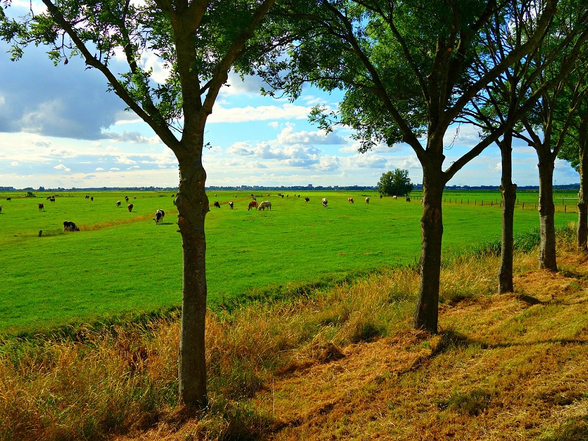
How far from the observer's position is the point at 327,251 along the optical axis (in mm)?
29312

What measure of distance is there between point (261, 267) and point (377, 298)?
11.9 metres

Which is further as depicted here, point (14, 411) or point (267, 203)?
point (267, 203)

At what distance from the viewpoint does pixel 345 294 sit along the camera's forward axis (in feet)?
47.1

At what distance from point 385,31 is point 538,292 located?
10001 millimetres

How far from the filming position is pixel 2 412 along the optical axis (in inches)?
230

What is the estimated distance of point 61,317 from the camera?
14856mm

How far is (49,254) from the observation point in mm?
28776

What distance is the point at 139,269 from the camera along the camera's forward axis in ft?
78.1

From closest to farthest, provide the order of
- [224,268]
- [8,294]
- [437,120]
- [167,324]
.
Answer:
[437,120]
[167,324]
[8,294]
[224,268]

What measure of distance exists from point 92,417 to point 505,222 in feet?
43.0

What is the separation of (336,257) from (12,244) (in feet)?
96.6

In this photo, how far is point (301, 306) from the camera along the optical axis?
532 inches

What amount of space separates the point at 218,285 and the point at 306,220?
32.3m

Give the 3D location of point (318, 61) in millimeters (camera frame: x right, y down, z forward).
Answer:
(692, -4552, 10322)

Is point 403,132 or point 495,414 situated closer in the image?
point 495,414

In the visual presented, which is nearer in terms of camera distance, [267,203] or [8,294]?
[8,294]

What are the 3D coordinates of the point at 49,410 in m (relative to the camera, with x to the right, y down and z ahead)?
(-4.11, 3.20, 6.04)

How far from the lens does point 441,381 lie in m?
6.80

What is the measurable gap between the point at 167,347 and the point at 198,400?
234 centimetres

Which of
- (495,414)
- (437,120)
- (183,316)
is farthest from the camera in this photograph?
(437,120)

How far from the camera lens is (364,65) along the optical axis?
10580mm

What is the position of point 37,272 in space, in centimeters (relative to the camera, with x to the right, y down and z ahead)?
(-1660, 337, 2323)
